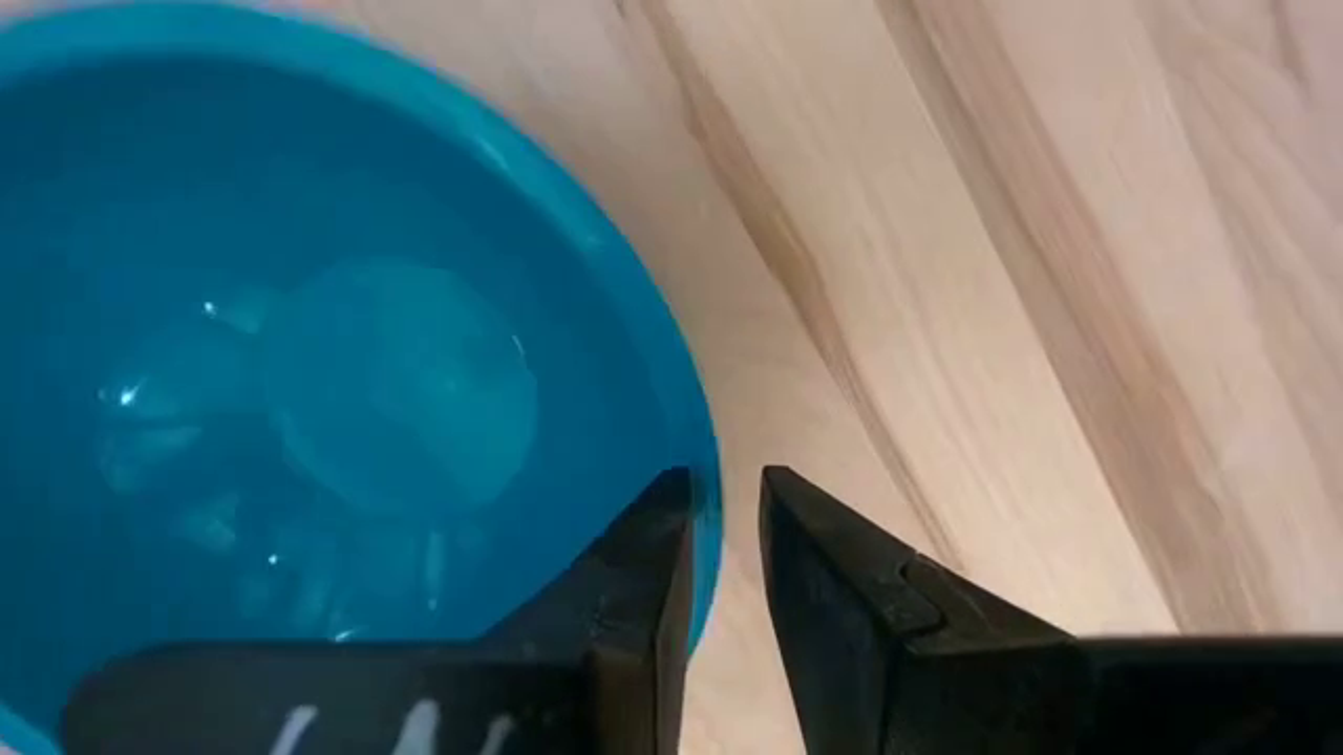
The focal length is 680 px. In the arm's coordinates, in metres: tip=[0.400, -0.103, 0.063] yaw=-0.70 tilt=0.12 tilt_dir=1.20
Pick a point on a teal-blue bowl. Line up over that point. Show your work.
Teal-blue bowl: pixel (315, 378)
Going straight down, the gripper lands at: (727, 401)
Offset right in the picture ≈ -0.102 m
Offset up in the picture ≈ 0.007 m
Picture right, in the arm's axes = (cos(yaw), sin(yaw)) = (cos(-0.70), sin(-0.70)) = (0.765, -0.644)
Picture up, in the arm's axes = (-sin(yaw), cos(yaw)) = (0.644, 0.765)
Move = offset right × picture right + offset up × picture up = -0.102 × (0.765, -0.644) + 0.007 × (0.644, 0.765) = (-0.074, 0.071) m
New position = tip + move = (0.400, -0.103) + (-0.074, 0.071) = (0.326, -0.032) m
Length of the move = √((-0.074)² + 0.071²) = 0.103 m
Lined up before the move (within 0.02 m)? 0.103 ≥ 0.02, so no
